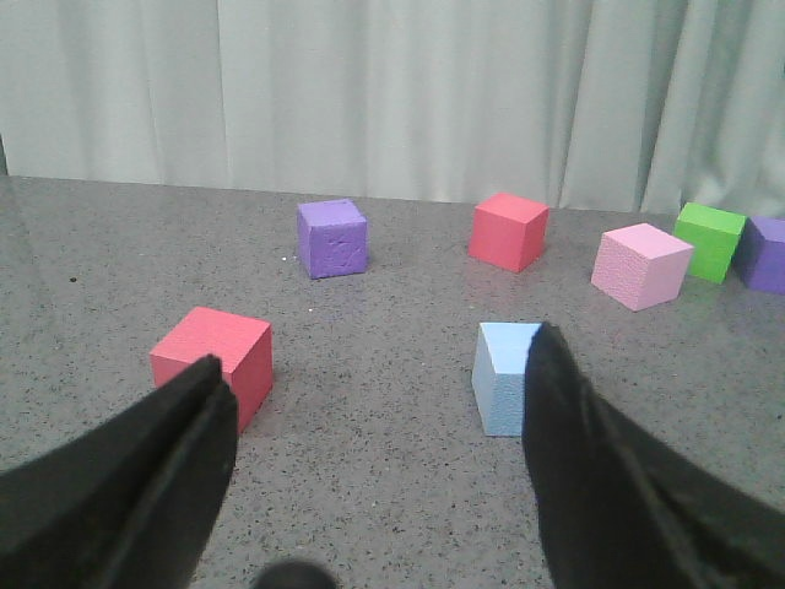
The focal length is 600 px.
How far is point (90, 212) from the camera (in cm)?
72.2
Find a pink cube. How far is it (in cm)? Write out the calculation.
Location: (236, 338)
Opposite edges: (170, 331), (271, 386)
Apparent size = √((271 - 170)² + (386 - 331)²) = 115 px
True size ≈ 8.6 cm
Depth = focal length × true size / apparent size = 600 × 8.6 / 115 = 44.9 cm
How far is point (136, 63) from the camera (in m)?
0.738
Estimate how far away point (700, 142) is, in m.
0.779
